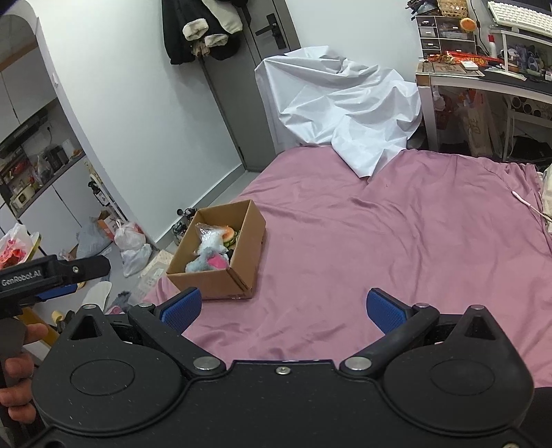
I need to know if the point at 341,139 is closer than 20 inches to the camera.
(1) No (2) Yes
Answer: 1
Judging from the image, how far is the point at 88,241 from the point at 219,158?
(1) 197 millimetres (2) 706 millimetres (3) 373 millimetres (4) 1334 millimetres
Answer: 4
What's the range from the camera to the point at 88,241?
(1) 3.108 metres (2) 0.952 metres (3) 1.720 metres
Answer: 3
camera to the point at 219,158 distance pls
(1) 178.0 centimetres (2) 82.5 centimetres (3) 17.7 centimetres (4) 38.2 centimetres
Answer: 1
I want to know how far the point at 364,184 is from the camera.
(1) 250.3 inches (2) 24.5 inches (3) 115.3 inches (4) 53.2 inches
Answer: 2
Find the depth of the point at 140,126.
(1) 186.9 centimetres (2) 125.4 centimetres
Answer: 2
